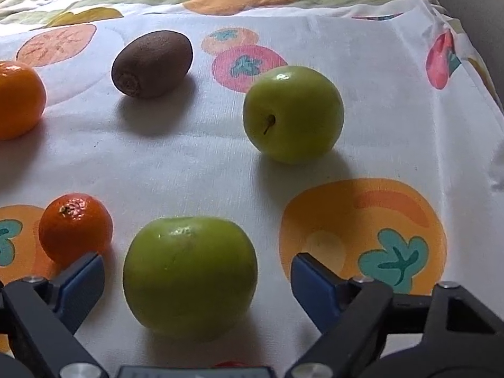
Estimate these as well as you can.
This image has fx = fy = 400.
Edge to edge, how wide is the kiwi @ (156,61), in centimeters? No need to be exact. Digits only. 6
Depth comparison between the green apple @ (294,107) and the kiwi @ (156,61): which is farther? kiwi
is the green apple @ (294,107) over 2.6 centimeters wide Yes.
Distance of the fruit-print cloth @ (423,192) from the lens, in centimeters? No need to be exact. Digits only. 19
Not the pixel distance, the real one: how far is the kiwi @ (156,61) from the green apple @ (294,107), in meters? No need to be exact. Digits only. 0.11
